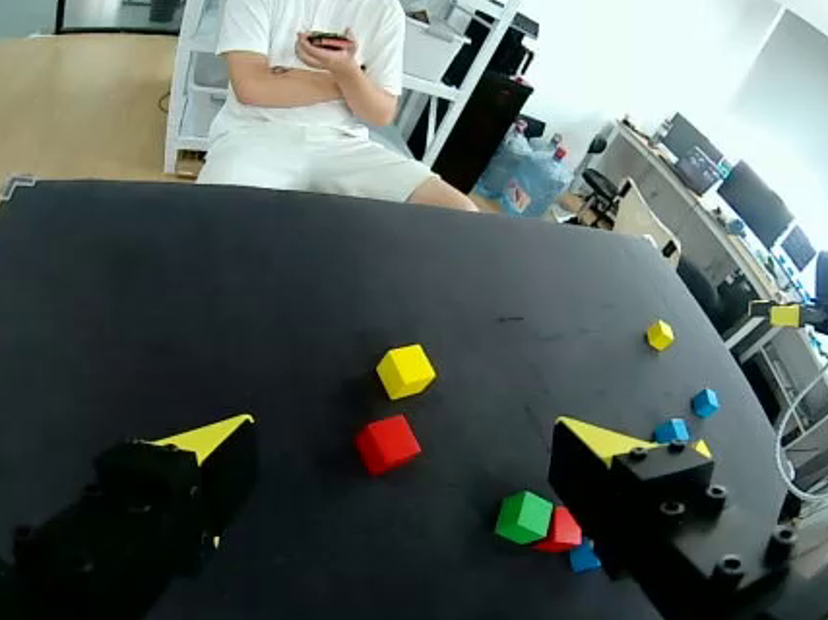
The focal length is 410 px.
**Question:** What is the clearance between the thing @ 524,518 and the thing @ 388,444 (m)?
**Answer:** 0.085

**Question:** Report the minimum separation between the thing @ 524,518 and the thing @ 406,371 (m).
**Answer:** 0.111

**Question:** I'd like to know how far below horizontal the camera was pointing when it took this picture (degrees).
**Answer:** 44

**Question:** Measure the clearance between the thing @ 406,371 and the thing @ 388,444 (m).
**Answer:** 0.027

